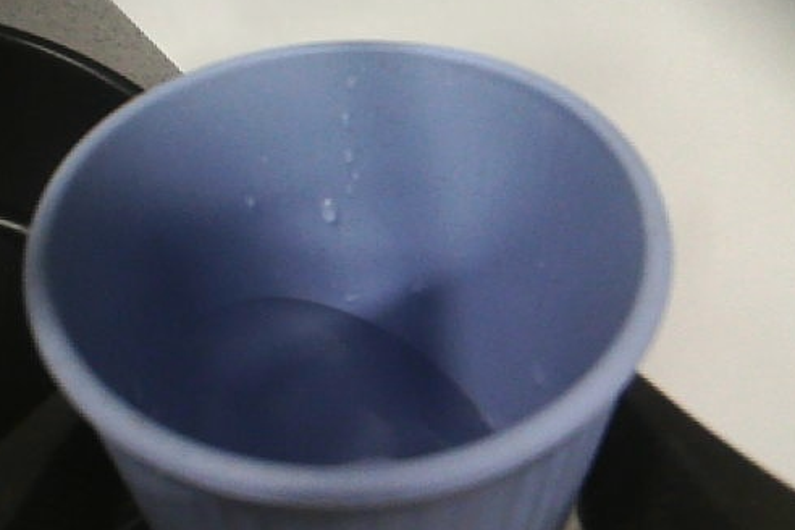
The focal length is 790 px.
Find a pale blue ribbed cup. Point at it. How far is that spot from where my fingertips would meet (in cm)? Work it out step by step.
Where the fingertips would meet: at (361, 420), depth ≈ 11.7 cm
Pale blue ribbed cup: at (427, 191), depth ≈ 13.9 cm
Ahead = object depth - fingertip depth = 13.9 - 11.7 = 2.2 cm
Right of the fingertips ≈ 1.2 cm
Down from the fingertips ≈ -3.4 cm
Straight-line distance = sqrt(ahead^2 + right^2 + down^2) = sqrt(2.2^2 + 1.2^2 + (-3.4)^2) = 4.2 cm
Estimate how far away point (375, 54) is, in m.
0.13
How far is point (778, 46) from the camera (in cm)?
33.9
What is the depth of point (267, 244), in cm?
14.2
